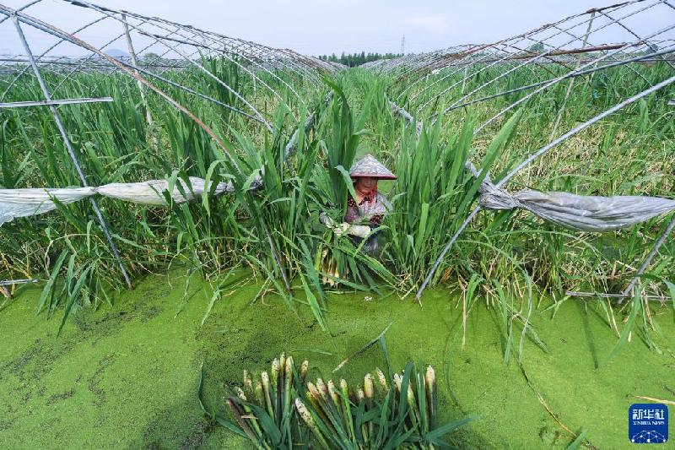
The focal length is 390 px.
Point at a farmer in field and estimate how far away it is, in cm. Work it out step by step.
Pixel: (365, 204)
Opposite edges: (361, 249), (372, 156)
Size in the image = sqrt((372 - 361)^2 + (249 - 156)^2) = 94 px
Physical size: about 80.4 cm
Distance from the camera = focal length * physical size / size in the image = 390 * 80.4 / 94 = 333.6 cm
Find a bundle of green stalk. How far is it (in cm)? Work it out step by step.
Pixel: (341, 409)
Opposite edges: (228, 404), (471, 418)
Size in the image = sqrt((471 - 228)^2 + (418 - 404)^2) = 243 px
Physical size: about 154.6 cm
Distance from the camera = focal length * physical size / size in the image = 390 * 154.6 / 243 = 248.1 cm
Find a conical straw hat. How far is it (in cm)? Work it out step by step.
Pixel: (370, 169)
Opposite edges: (352, 165), (396, 176)
Size in the image = sqrt((396 - 352)^2 + (176 - 165)^2) = 45 px
Physical size: about 36.9 cm
Distance from the camera = focal length * physical size / size in the image = 390 * 36.9 / 45 = 319.8 cm
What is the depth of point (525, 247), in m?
3.768
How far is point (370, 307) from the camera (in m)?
3.394
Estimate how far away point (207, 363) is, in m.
2.932
